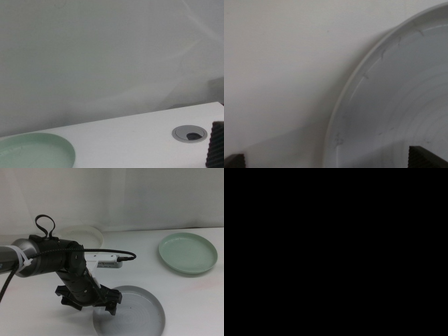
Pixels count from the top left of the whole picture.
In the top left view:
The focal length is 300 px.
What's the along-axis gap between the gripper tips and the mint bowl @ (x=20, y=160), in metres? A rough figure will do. That'd be 0.32 m.
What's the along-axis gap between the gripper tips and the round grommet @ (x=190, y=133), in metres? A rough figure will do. That'd be 0.35 m.
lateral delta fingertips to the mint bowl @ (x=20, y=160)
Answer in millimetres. Best guess: 94 mm to the left.
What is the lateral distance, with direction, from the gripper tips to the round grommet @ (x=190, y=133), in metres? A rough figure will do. About 0.19 m to the right, I think.
